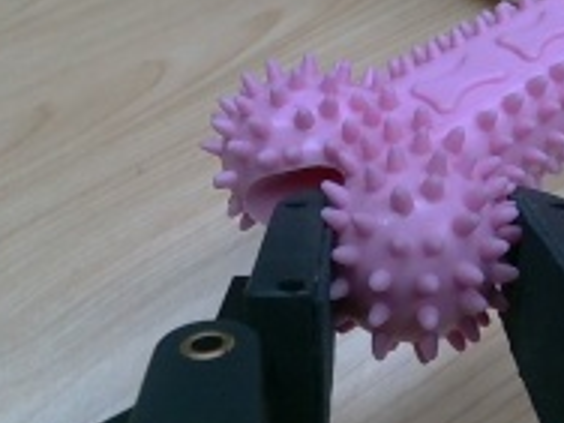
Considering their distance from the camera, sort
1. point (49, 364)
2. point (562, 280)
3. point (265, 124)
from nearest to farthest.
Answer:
1. point (562, 280)
2. point (265, 124)
3. point (49, 364)

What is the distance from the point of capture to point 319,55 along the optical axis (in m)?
0.24

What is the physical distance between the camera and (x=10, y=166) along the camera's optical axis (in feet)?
0.72

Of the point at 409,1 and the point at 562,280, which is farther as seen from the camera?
the point at 409,1

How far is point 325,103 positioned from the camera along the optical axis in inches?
3.60

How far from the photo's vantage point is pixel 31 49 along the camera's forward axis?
0.818ft

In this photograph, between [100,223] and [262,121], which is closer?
[262,121]

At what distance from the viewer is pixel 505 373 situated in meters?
0.17

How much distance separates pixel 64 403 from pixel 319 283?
0.407 ft

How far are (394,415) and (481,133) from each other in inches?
3.98

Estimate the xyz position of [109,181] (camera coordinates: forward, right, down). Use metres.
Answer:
(0.214, -0.054, -0.010)

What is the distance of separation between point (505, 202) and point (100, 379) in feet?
0.42

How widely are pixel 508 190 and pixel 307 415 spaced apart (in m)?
0.04

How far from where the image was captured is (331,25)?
0.25 metres

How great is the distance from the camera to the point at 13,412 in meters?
0.17

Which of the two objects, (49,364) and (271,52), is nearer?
(49,364)

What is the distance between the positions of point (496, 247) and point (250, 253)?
119 millimetres

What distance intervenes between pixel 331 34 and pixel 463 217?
18.0cm

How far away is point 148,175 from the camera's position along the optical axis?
214mm

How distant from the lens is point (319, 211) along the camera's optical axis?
0.09 metres

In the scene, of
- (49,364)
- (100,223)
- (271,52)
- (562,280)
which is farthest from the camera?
(271,52)

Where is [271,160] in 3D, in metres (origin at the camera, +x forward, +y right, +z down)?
(0.093, -0.001, -0.007)

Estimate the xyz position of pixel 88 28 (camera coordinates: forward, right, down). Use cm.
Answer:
(25.5, -7.2, -6.9)
